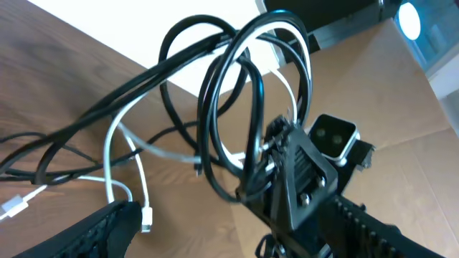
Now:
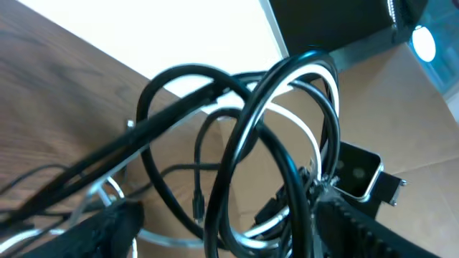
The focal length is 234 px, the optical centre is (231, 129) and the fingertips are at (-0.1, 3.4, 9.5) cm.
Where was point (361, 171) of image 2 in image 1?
[339, 138]
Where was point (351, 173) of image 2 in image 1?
[331, 140]
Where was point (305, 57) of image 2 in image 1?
[277, 13]
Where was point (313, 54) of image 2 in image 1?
[283, 12]
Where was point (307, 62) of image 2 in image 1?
[277, 18]
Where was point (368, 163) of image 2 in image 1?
[345, 130]
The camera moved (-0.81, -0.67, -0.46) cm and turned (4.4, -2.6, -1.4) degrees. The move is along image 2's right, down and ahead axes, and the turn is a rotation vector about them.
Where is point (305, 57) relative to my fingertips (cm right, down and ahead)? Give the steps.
In image 1: (277, 13)
Lens distortion: small
Corrected for the turn = (277, 13) rotated by (-4.4, 2.6, 1.4) degrees = (289, 35)
Parallax in y = 35 - 57 = -22 px
Pixels from centre = 35 - 129 = -94 px
Depth = (focal length * move down - pixels from centre * move ahead) / parallax = (234 * (-0.67) - (-94) * (-0.46)) / (-22) = (-156.78 - 43.24) / (-22) = -200.02 / (-22) = 9.1 cm
Right of the camera = (x - centre x) * depth / focal length = (305 - 231) * 9.1 / 234 = 2.9 cm
Down from the camera = (y - centre y) * depth / focal length = (57 - 129) * 9.1 / 234 = -2.8 cm
From the fingertips = (right, down, depth) - fingertips = (2.9, -2.8, 9.1) - (-0.1, 3.4, 9.5) = (3.0, -6.2, -0.4) cm
Between the fingers? no
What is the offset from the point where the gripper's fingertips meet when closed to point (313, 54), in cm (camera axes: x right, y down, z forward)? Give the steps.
In image 1: (283, 12)
Lens distortion: small
Corrected for the turn = (283, 12) rotated by (-4.4, 2.6, 1.4) degrees = (295, 34)
Parallax in y = 34 - 54 = -20 px
Pixels from centre = 34 - 129 = -95 px
Depth = (focal length * move down - pixels from centre * move ahead) / parallax = (234 * (-0.67) - (-95) * (-0.46)) / (-20) = (-156.78 - 43.7) / (-20) = -200.48 / (-20) = 10.0 cm
Right of the camera = (x - centre x) * depth / focal length = (313 - 231) * 10.0 / 234 = 3.5 cm
Down from the camera = (y - centre y) * depth / focal length = (54 - 129) * 10.0 / 234 = -3.2 cm
From the fingertips = (right, down, depth) - fingertips = (3.5, -3.2, 10.0) - (-0.1, 3.4, 9.5) = (3.6, -6.6, 0.5) cm
Between the fingers? no
